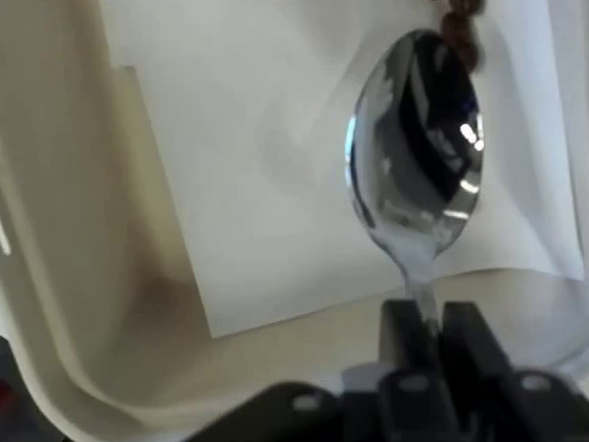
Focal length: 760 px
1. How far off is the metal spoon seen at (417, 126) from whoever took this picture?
~7.0 inches
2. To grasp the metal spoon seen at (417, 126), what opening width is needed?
~1.3 inches
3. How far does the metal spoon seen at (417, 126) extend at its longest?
~2.3 inches
